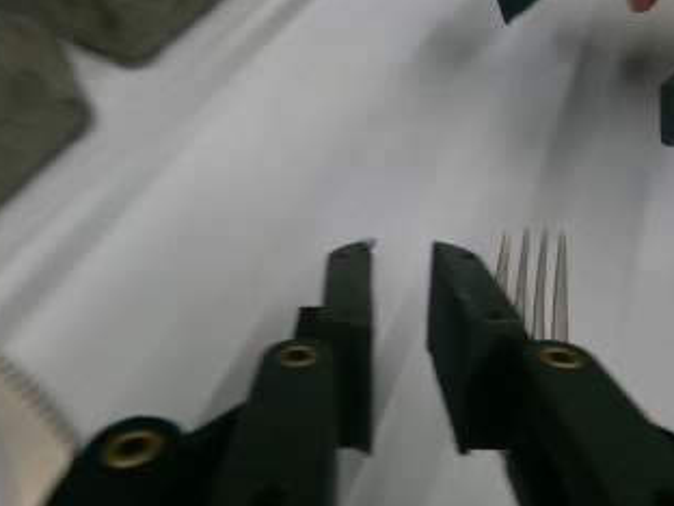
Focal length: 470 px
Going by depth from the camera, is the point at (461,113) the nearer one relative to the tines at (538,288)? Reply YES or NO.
NO.
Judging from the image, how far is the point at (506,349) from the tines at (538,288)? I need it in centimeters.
7.8 cm.
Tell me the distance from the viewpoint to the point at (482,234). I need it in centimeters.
15.0 cm.
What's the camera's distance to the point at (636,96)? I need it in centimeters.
19.0 cm.
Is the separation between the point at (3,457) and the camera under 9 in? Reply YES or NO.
YES.
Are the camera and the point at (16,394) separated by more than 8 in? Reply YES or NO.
NO.
